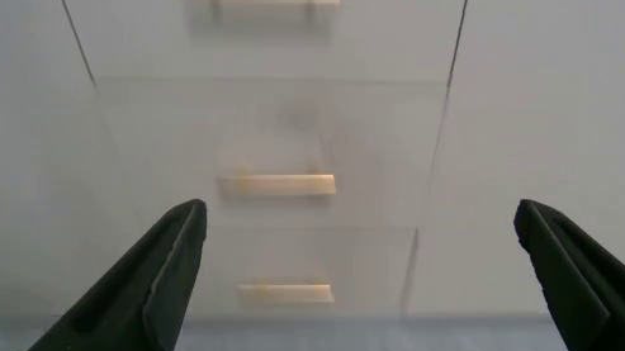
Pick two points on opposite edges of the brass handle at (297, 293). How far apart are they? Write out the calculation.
Physical size ~ 16.1 cm
Endpoints: (240, 293), (331, 293)
Size in the image = 331 - 240 = 91 px
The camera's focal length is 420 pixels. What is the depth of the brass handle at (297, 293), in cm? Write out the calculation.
Distance from the camera = focal length * physical size / size in the image = 420 * 16.1 / 91 = 74.3 cm
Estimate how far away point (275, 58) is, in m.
0.44
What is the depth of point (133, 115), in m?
0.48
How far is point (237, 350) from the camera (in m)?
0.75
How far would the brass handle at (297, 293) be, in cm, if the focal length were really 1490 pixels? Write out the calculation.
Distance from the camera = focal length * physical size / size in the image = 1490 * 16.1 / 91 = 263.6 cm
